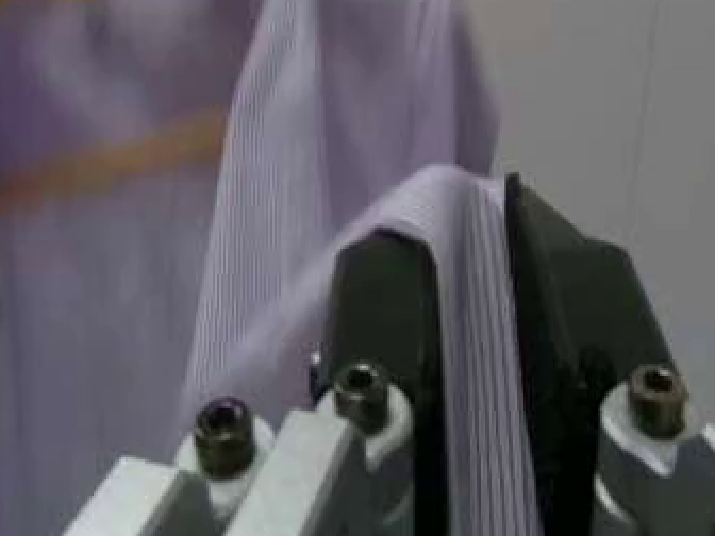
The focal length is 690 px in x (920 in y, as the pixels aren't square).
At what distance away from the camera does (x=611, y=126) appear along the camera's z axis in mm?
639

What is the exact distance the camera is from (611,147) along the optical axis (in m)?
0.637

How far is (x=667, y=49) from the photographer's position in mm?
611

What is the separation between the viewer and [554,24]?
692 millimetres

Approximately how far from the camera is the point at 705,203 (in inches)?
22.65

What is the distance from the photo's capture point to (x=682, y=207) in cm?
58.9

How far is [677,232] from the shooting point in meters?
0.590

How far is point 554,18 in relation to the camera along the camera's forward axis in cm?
69.3
